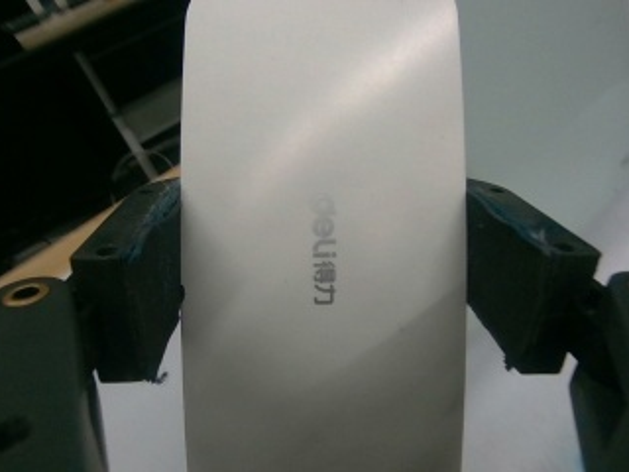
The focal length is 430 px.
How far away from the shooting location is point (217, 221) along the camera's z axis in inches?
3.83

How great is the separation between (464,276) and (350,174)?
3.5cm

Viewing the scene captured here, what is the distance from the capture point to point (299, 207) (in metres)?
0.097

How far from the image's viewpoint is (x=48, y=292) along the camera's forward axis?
70mm

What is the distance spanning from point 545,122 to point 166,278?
23.4 cm

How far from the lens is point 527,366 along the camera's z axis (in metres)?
0.081

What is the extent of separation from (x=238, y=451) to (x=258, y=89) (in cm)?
8.7

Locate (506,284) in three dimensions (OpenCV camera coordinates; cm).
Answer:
(3.7, 0.9, 8.5)

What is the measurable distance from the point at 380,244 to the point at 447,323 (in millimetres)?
24

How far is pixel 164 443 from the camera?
237 mm

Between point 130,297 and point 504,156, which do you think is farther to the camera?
point 504,156

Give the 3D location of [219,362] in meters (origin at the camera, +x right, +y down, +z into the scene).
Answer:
(-0.023, 0.030, 0.100)

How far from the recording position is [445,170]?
3.86 inches

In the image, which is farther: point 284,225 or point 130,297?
point 284,225

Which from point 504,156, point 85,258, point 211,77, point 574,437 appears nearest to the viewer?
point 85,258

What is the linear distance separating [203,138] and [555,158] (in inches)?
9.12

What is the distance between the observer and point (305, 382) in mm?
100

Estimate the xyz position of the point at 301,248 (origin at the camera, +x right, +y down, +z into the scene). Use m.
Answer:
(-0.003, 0.003, 0.097)

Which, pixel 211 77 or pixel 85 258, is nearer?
pixel 85 258

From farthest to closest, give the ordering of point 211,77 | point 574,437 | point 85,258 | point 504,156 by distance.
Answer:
point 504,156, point 574,437, point 211,77, point 85,258

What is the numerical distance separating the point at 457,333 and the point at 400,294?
0.017 metres

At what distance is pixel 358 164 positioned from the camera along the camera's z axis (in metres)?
0.097

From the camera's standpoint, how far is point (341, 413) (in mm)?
101
